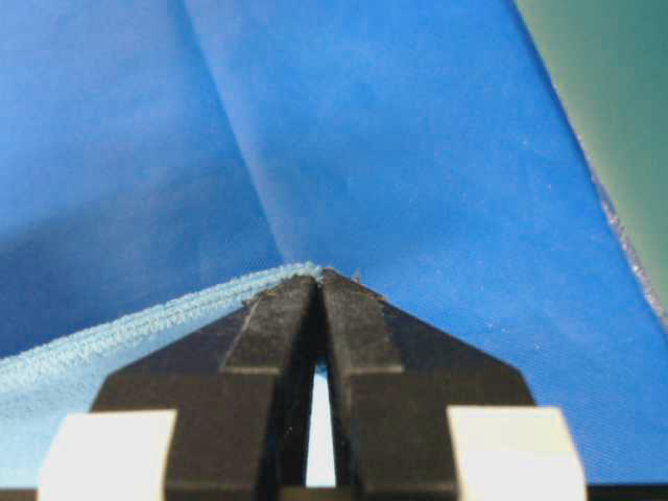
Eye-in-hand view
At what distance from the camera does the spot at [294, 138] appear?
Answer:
0.299 meters
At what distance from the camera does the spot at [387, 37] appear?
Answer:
0.321 meters
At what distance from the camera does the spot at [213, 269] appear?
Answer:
0.278 meters
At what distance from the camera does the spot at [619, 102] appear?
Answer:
0.332 meters
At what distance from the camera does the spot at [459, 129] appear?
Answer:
0.313 meters
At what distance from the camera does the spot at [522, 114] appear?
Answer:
0.321 meters
